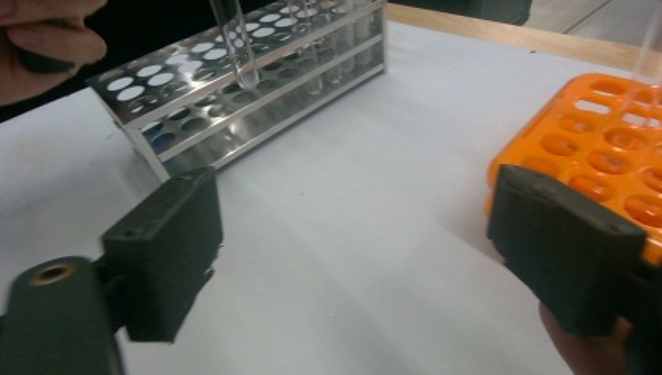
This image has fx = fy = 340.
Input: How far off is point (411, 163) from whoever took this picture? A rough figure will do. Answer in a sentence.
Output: Its depth is about 0.26 m.
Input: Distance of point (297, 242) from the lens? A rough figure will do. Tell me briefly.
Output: Looks like 0.22 m.
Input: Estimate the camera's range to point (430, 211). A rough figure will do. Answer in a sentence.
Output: Its depth is about 0.22 m.
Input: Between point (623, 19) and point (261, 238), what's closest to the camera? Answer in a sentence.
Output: It's point (261, 238).
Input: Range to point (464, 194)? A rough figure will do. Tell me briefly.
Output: Somewhere near 0.23 m.
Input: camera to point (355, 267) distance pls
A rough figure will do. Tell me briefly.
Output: Estimated at 0.20 m.
